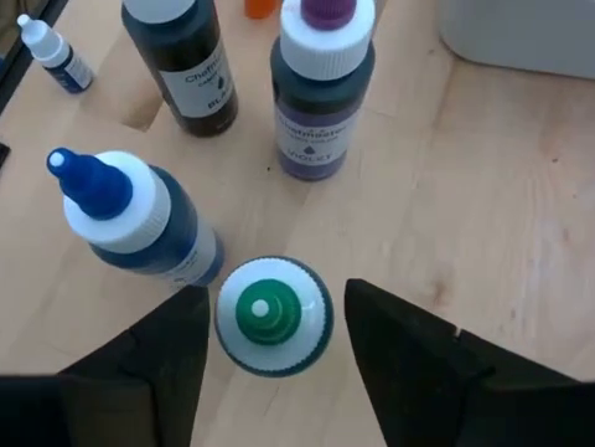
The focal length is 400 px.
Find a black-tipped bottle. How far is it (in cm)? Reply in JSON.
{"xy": [170, 25], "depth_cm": 13.9}
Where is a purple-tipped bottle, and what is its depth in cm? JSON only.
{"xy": [321, 51], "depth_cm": 11.3}
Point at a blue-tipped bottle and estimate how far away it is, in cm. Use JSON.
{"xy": [136, 221], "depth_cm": 10.8}
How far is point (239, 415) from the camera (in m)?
0.176
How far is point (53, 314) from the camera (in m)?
0.198
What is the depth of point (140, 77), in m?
0.227
